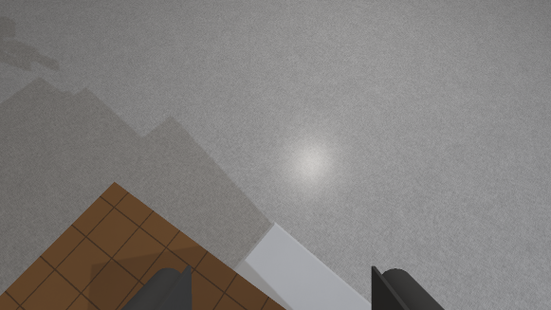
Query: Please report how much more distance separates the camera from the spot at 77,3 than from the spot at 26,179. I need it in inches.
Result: 14.9 in
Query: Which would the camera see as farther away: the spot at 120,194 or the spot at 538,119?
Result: The spot at 538,119
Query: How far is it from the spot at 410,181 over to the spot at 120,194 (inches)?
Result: 35.8 in
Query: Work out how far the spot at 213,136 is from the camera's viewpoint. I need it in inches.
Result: 37.8 in
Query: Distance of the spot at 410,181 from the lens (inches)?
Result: 36.3 in
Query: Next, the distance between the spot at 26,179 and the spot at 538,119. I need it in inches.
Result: 71.0 in
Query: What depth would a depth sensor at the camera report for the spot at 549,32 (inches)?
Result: 51.3 in
